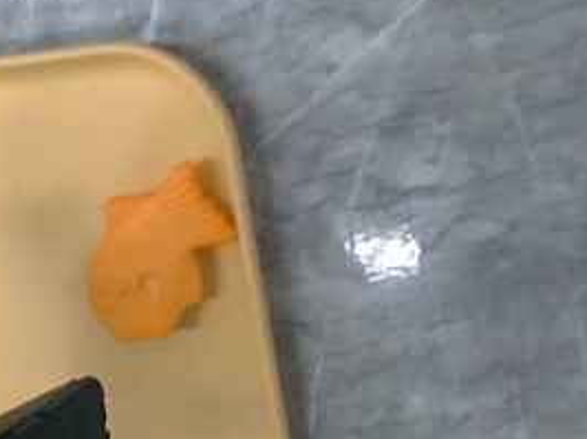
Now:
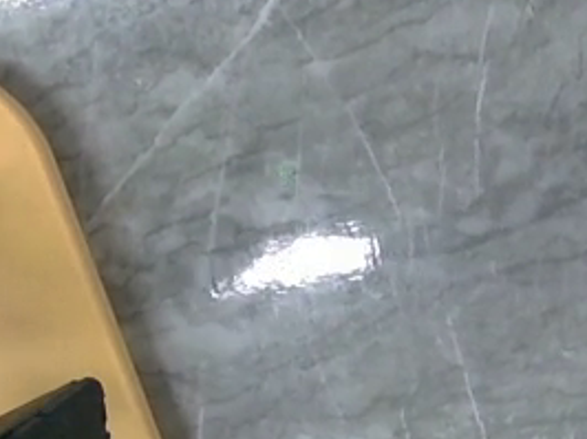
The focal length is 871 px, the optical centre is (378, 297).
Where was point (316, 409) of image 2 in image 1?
[432, 370]
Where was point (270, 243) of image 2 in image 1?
[410, 205]
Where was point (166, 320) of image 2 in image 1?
[300, 271]
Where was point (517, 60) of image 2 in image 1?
out of view
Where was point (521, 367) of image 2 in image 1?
out of view
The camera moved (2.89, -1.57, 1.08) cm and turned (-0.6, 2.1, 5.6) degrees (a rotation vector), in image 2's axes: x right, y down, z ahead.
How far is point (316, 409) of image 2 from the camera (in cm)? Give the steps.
Match in image 1: (432, 370)
Lens distortion: small
With the camera's turn undone = (432, 370) rotated by (0.6, -2.1, -5.6) degrees = (406, 357)
Shift in x = 406 - 316 = 90 px
Pixels from centre = 406 - 378 = 28 px
Depth = (focal length × move right - pixels from centre × move ahead) / shift = (871 × 2.89 - 28 × 1.08) / 90 = (2517.19 - 30.24) / 90 = 2486.95 / 90 = 27.6 cm
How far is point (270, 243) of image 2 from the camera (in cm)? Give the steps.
Match in image 1: (410, 205)
Lens distortion: small
With the camera's turn undone = (410, 205) rotated by (0.6, -2.1, -5.6) degrees = (369, 195)
Shift in x = 369 - 270 = 99 px
Pixels from centre = 369 - 378 = -9 px
Depth = (focal length × move right - pixels from centre × move ahead) / shift = (871 × 2.89 - (-9) × 1.08) / 99 = (2517.19 - (-9.72)) / 99 = 2526.91 / 99 = 25.5 cm
